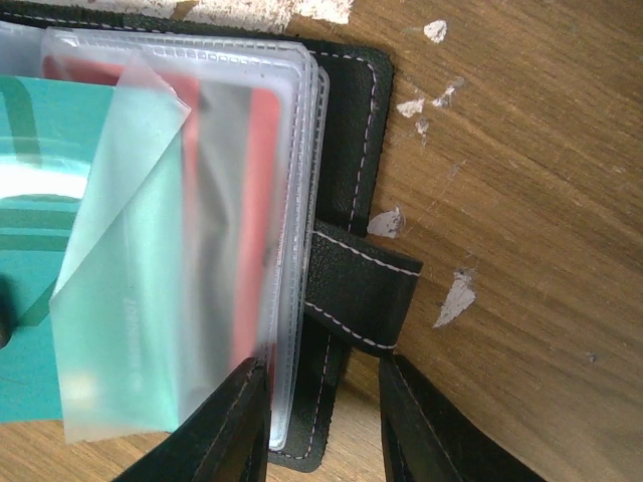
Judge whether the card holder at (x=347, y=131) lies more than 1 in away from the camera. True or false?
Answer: True.
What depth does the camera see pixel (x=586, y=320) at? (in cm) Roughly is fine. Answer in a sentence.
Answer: In camera coordinates, pixel (x=586, y=320) has a depth of 9 cm.
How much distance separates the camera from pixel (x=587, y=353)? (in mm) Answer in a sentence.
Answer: The distance from the camera to pixel (x=587, y=353) is 88 mm.
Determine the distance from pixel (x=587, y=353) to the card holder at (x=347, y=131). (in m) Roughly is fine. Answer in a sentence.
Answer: A string stretched from pixel (x=587, y=353) to the card holder at (x=347, y=131) would measure 0.07 m.
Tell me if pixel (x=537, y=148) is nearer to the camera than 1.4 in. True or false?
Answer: False.
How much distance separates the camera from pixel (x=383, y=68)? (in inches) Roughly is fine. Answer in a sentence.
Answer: The depth of pixel (x=383, y=68) is 3 in.
